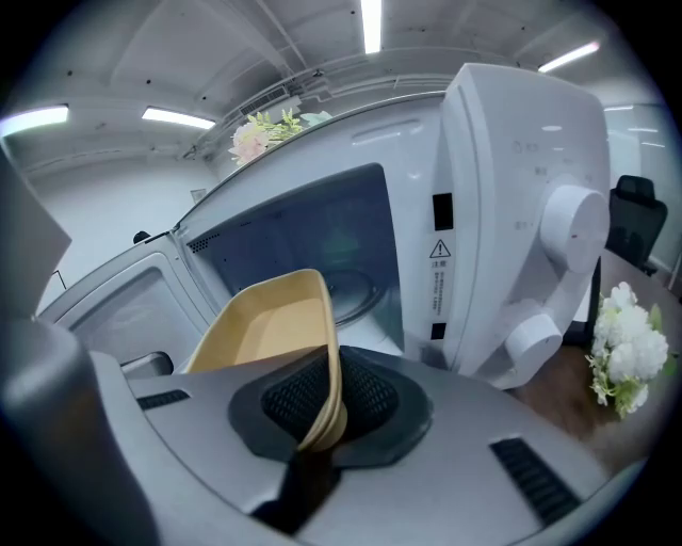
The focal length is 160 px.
[request] Find the real distance, not the image one, between the surface at (466, 224) and the surface at (322, 241). (Unit: centimeters) Round it.
[reply] 36
[request] Compare the depth of the surface at (466, 224) and the tan rectangular container seen at (260, 331). Which is farther?
[reply] tan rectangular container seen at (260, 331)
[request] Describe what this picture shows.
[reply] A gripper holds a tan container in front of an open white microwave, with flowers nearby and ceiling lights overhead.
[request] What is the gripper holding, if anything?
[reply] The gripper is holding a tan rectangular container.
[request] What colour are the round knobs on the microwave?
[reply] The knobs are white.
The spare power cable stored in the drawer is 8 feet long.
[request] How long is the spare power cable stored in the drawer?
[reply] 8 feet
